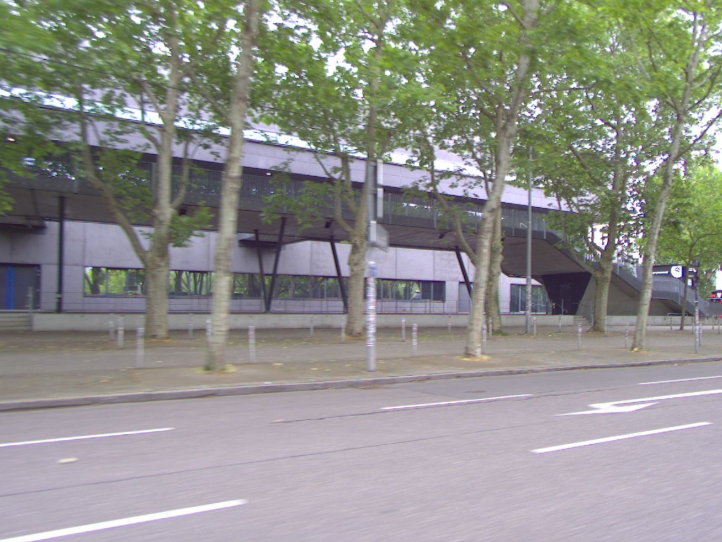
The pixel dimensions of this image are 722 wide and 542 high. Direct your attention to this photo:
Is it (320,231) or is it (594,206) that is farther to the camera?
(320,231)

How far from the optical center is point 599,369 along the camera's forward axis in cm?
1283

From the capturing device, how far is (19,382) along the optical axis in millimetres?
9550

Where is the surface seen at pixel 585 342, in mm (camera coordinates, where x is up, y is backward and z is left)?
(-2524, -19689, -8184)

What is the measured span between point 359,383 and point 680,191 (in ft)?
81.6

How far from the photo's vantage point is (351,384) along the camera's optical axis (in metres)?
10.8

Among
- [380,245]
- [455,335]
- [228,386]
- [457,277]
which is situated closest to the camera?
[228,386]

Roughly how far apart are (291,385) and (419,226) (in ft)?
74.9

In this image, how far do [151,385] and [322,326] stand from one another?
53.4ft

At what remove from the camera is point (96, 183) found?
18.5 m

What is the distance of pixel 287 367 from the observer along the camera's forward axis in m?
12.0

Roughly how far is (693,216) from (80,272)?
1414 inches

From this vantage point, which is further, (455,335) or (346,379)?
(455,335)

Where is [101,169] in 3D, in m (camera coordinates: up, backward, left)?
(3.49, -19.67, 9.27)

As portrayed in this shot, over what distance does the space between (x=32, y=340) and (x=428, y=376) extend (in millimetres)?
12056

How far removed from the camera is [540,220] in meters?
35.1

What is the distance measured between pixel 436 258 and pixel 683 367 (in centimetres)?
3314

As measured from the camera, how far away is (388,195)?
29694 mm

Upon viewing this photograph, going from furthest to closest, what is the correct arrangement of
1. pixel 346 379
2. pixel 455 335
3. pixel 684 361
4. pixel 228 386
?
pixel 455 335 > pixel 684 361 > pixel 346 379 > pixel 228 386

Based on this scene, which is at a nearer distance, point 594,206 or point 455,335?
point 455,335

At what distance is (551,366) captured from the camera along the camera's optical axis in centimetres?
1393

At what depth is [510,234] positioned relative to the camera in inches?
1401

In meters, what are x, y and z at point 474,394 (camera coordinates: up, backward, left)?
(-1.98, -8.96, -1.89)
